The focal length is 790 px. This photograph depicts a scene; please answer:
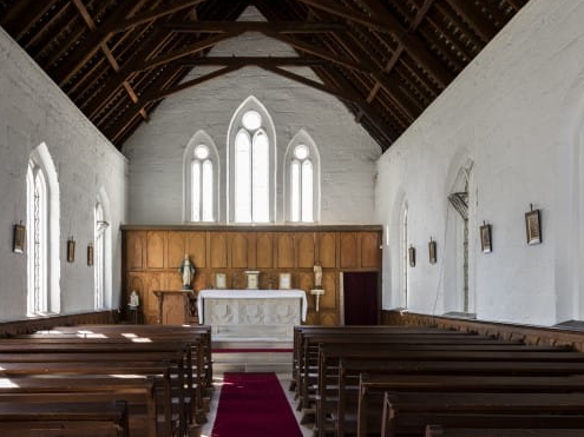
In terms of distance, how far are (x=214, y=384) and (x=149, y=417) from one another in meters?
8.32

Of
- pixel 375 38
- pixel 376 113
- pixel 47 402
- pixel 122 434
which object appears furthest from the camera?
pixel 376 113

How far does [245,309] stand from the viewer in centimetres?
1707

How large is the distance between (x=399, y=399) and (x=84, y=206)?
14.0 metres

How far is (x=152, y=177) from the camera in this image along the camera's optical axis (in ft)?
72.6

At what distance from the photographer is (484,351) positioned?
315 inches

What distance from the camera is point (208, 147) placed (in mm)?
22329

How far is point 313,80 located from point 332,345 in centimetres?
1392

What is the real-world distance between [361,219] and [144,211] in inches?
242

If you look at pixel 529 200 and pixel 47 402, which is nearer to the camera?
pixel 47 402

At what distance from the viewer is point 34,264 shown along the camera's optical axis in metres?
13.8

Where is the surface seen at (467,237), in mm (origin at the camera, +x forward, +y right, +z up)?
(14281, 3150, -340)

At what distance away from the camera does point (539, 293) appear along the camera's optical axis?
32.9 ft

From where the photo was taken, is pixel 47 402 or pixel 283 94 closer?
pixel 47 402

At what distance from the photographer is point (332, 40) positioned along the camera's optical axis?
61.8 feet

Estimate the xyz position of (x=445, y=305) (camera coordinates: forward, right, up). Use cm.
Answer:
(1463, 282, -161)

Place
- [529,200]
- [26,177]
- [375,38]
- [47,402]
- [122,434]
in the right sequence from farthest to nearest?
[375,38] → [26,177] → [529,200] → [47,402] → [122,434]

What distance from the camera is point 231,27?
17.1m

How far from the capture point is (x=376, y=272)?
2172 cm

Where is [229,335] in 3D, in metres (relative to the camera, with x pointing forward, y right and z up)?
(16.96, -1.35, -2.53)

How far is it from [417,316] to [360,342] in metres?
7.90

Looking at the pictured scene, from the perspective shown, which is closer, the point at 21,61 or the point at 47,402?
the point at 47,402

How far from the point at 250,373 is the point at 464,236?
4.59m
